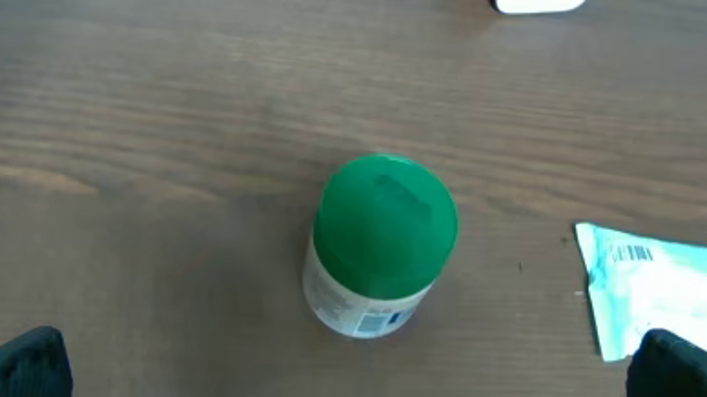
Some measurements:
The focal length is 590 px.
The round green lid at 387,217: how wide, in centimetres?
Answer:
6.2 cm
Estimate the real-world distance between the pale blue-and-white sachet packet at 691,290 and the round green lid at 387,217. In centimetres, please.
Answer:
20.5 cm
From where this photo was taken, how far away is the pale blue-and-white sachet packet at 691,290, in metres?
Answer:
0.344 m
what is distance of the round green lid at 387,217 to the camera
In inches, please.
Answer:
10.6 in
